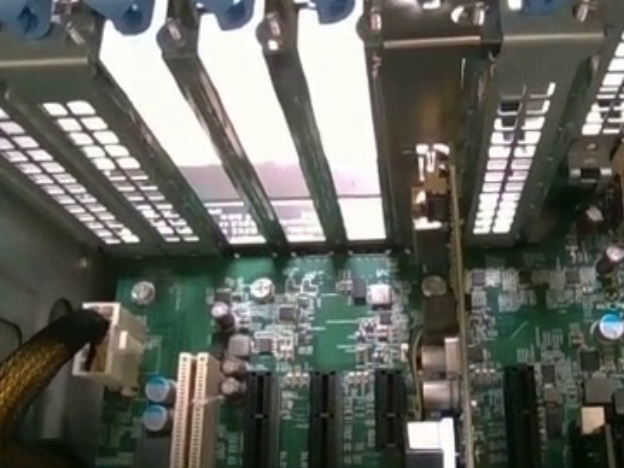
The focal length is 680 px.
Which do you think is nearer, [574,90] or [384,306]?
[574,90]

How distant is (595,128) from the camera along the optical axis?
0.197 m

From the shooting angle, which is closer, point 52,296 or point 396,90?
point 396,90

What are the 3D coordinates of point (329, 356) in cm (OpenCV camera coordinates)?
(0.6, 4.1, 22.4)

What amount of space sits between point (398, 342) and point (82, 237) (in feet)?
0.357

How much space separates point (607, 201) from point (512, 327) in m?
0.054

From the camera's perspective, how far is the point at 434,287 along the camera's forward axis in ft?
0.740

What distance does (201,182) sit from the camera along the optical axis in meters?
0.198

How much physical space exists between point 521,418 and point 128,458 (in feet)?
0.410

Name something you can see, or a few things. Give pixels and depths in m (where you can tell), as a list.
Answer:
- silver bracket [426,111]: 0.155 m
- gpu [436,423]

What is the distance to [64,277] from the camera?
0.744 feet

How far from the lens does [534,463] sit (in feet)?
0.641

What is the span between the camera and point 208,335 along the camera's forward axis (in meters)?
0.233

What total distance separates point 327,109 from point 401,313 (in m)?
0.089

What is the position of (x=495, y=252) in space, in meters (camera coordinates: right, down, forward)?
(0.063, 0.007, 0.230)

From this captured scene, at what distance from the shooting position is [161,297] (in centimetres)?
24.1

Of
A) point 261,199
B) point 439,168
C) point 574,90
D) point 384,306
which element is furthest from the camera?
point 384,306

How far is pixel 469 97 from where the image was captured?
0.151 m
